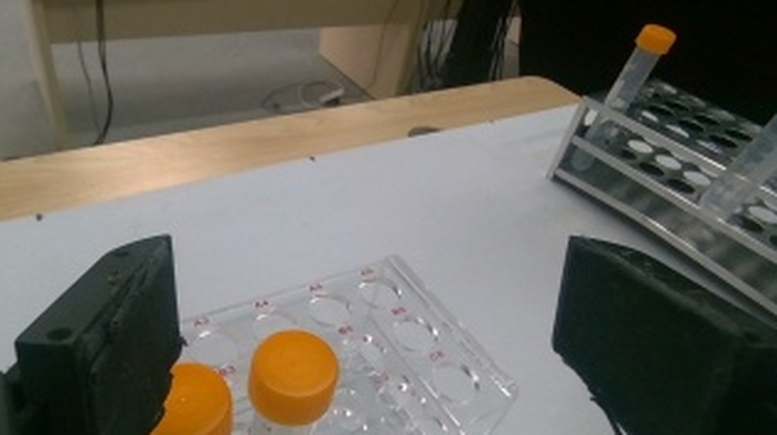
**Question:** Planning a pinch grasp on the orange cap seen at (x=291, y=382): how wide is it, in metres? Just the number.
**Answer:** 0.02

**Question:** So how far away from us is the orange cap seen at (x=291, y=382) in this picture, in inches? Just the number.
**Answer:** 5

